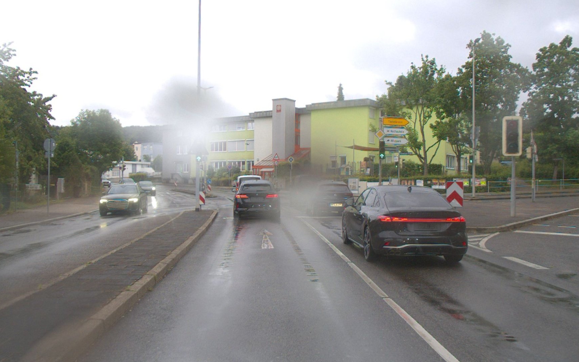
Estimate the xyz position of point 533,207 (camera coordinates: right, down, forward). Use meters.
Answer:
(10.62, 1.10, 23.76)

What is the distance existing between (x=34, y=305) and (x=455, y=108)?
56.7 metres

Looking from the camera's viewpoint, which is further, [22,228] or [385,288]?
[22,228]

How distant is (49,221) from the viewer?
21279mm

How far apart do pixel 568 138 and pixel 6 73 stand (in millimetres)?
47654

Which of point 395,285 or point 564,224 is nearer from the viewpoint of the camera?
point 395,285

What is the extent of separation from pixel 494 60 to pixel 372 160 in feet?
61.4

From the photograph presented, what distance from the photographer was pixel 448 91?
5455 centimetres

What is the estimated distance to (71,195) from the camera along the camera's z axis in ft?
146

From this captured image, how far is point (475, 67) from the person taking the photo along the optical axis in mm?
52063

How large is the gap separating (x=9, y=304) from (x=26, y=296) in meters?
0.40

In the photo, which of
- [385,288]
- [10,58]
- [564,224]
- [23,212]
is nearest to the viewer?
[385,288]

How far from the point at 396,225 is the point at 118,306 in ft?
17.2

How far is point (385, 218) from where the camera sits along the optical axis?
385 inches

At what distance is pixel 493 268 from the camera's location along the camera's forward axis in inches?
356

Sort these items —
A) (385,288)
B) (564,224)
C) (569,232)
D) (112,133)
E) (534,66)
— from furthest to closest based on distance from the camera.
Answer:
(112,133) > (534,66) > (564,224) > (569,232) > (385,288)

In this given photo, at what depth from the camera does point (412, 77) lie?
51.6 meters

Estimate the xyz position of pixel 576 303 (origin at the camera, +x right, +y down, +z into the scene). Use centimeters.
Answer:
(371, 151, 705)

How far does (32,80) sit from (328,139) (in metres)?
42.7

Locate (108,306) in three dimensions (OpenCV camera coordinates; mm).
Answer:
(-1948, 1293, 5805)

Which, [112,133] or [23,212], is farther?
[112,133]

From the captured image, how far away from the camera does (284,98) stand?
76333 millimetres

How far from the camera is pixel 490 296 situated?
24.1 ft
